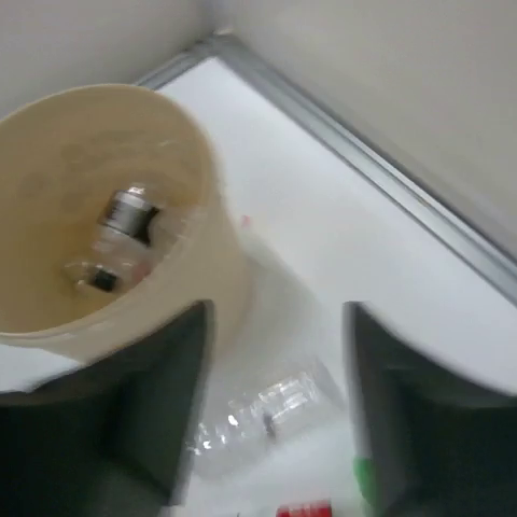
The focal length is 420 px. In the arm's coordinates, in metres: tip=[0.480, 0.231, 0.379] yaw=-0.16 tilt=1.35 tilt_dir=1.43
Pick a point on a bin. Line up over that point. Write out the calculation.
Bin: at (209, 194)
Going straight down, the gripper lands at: (314, 420)
Gap right in the picture ≈ -0.067 m
Gap up in the picture ≈ 0.133 m
Picture right, in the arm's axes = (cos(yaw), sin(yaw)) = (cos(-0.16), sin(-0.16)) = (0.987, -0.159)
Picture up, in the arm's axes = (-sin(yaw), cos(yaw)) = (0.159, 0.987)
Move = gap right × picture right + gap up × picture up = -0.067 × (0.987, -0.159) + 0.133 × (0.159, 0.987) = (-0.045, 0.142) m
Target = tip + move = (0.480, 0.231) + (-0.045, 0.142) = (0.435, 0.373) m
Length of the move = √((-0.045)² + 0.142²) = 0.149 m
Lined up already (within 0.02 m)? 0.149 ≥ 0.02, so no
